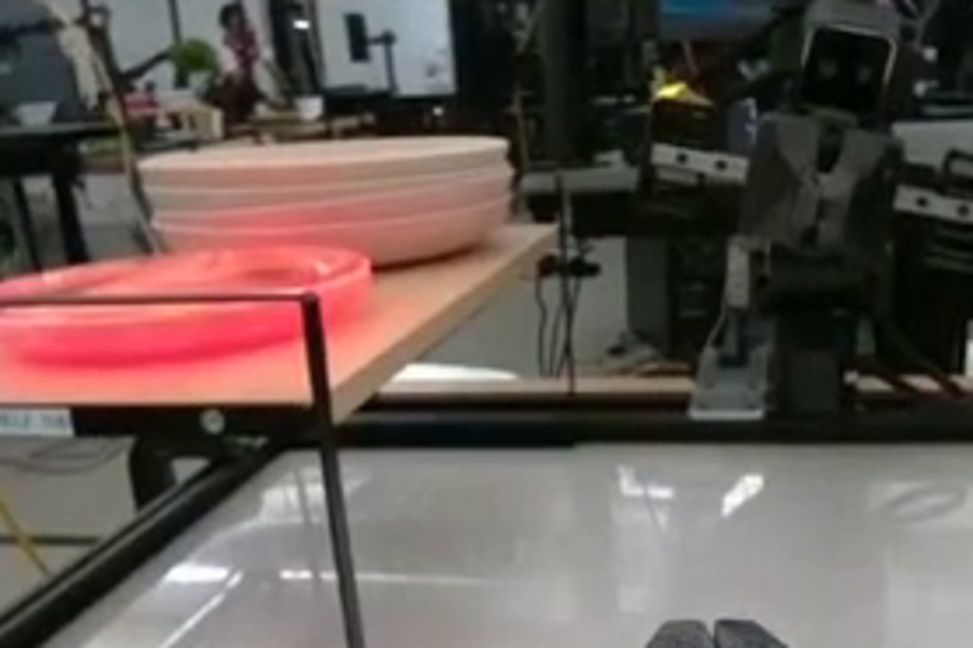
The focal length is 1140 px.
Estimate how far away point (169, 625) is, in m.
0.54
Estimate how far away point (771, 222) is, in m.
0.55
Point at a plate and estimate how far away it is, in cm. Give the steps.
Pixel: (365, 162)
Endpoints: (145, 175), (505, 152)
Span in pixels = sqrt((505 - 145)**2 + (175 - 152)**2) = 361 px
Actual span ~ 17.9 cm
Distance from the camera = focal length * actual span / span in pixels = 1140 * 17.9 / 361 = 56.5 cm
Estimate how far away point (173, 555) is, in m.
0.63
